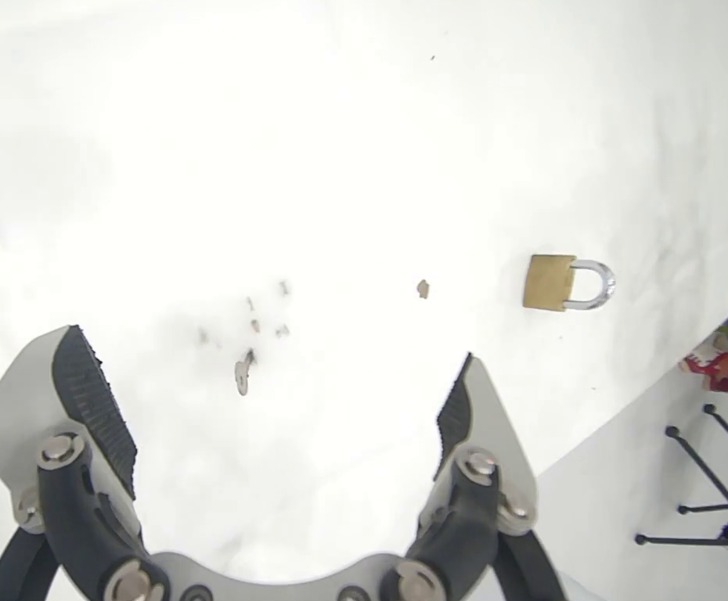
[request] Which one's further back, the spot at pixel (210, 600) or the spot at pixel (282, 279)? Answer in a sentence.
[reply] Of the spot at pixel (210, 600) and the spot at pixel (282, 279), the one with the larger depth is the spot at pixel (282, 279).
[request] What depth would a depth sensor at the camera report for the spot at pixel (369, 437)? Answer in a sentence.
[reply] The estimated depth of the spot at pixel (369, 437) from the camera is 0.276 m.
[request] I want the one farther from the camera, the spot at pixel (514, 274) or the spot at pixel (30, 385). Answer in a sentence.
[reply] Of the pair the spot at pixel (514, 274) and the spot at pixel (30, 385), the one farther out is the spot at pixel (514, 274).
